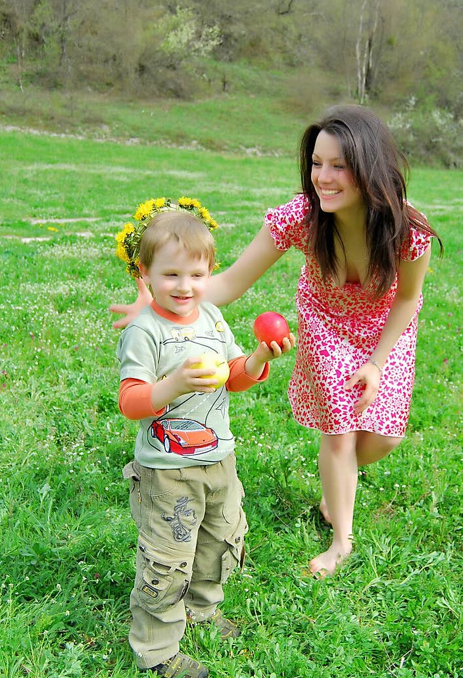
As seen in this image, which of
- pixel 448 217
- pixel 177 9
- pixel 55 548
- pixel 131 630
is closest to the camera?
pixel 131 630

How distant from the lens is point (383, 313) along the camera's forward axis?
11.8 feet

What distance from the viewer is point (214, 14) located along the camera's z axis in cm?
6191

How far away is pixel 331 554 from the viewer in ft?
11.5

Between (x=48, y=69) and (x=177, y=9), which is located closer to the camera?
(x=48, y=69)

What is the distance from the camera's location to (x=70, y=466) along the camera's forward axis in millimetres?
4097

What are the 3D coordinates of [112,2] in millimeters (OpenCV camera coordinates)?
(-8944, -25330, 51660)

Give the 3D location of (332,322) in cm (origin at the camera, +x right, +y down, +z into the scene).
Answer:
(55, -9, 361)

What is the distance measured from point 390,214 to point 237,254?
710cm

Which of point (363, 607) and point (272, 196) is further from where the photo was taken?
point (272, 196)

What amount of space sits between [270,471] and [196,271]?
6.45 ft

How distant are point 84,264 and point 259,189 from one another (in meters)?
12.1

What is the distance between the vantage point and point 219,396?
281 cm

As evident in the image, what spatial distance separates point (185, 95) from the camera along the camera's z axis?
47062mm

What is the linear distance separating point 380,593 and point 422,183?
27.6 m

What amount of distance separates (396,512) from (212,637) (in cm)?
151

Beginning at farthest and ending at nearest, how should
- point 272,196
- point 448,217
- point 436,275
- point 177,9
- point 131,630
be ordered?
point 177,9
point 272,196
point 448,217
point 436,275
point 131,630

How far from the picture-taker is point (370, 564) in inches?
135

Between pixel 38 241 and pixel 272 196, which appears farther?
pixel 272 196

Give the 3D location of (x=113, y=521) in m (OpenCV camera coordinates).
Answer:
(-0.64, 0.99, 3.58)

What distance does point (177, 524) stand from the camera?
2689 mm

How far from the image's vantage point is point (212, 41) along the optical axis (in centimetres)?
5392

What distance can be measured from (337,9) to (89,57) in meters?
26.9
